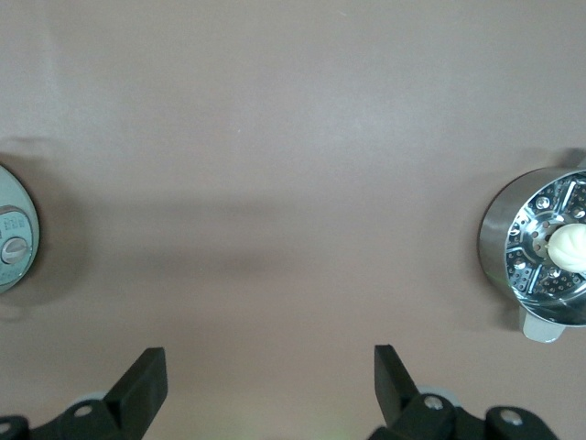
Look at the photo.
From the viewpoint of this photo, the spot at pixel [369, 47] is 0.537 m away.
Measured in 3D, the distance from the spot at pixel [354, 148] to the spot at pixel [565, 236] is 0.369 m.
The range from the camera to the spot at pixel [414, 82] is 0.546 m.
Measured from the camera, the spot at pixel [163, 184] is 0.584 m away.
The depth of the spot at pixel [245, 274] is 0.609 m.
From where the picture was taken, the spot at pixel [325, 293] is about 0.613 m away.
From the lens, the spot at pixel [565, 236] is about 0.566 m away.
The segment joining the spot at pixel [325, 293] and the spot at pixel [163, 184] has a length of 0.329 m.
